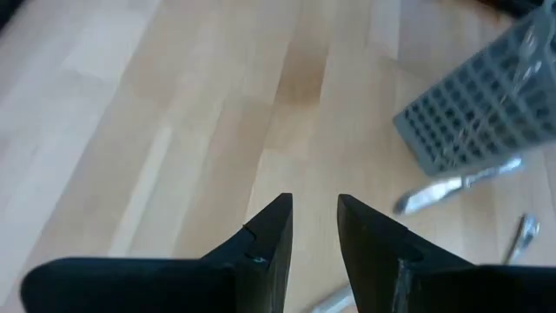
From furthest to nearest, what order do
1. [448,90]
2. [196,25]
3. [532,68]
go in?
[196,25] → [448,90] → [532,68]

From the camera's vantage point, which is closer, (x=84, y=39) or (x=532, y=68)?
(x=532, y=68)

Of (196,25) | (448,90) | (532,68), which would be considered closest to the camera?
(532,68)

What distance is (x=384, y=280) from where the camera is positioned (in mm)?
65

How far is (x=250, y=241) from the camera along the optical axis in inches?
2.69

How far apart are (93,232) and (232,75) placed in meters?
0.18

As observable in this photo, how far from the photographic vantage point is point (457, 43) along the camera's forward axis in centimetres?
40.5

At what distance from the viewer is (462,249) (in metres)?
0.29

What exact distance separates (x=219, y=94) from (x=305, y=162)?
0.352 ft

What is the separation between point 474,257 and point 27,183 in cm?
41.3

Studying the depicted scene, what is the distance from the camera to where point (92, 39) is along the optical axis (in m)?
0.26

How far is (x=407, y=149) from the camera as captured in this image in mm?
317

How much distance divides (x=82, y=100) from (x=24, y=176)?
0.07 m

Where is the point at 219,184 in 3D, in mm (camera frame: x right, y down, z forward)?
(-54, 22, 247)

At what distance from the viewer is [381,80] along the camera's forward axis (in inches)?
13.37

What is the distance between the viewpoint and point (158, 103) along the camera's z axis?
255mm

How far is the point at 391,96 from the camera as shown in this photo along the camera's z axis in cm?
33.6

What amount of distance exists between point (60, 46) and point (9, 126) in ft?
0.27

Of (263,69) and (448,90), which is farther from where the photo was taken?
(263,69)

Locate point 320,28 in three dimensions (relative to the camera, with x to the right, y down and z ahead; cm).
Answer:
(4.8, -15.8, 33.9)

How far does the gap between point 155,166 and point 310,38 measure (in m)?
0.22

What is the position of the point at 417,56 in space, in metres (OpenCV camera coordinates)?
(0.182, -0.136, 0.371)

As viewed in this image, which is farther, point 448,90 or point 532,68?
point 448,90
